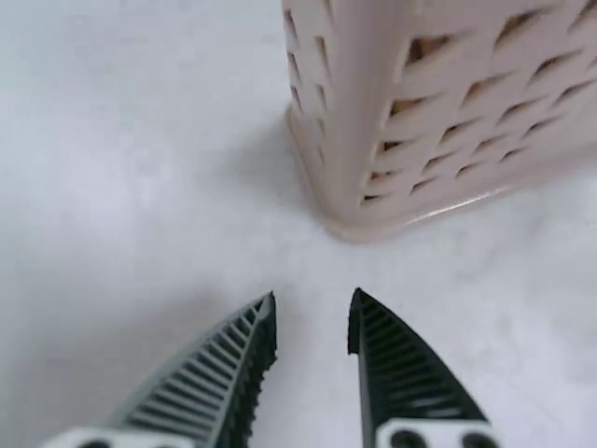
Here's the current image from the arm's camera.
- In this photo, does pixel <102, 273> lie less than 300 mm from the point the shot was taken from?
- yep
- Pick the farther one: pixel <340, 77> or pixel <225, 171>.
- Of pixel <340, 77> and pixel <225, 171>, the one farther from the camera is pixel <225, 171>.
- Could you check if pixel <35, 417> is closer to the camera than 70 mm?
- nope
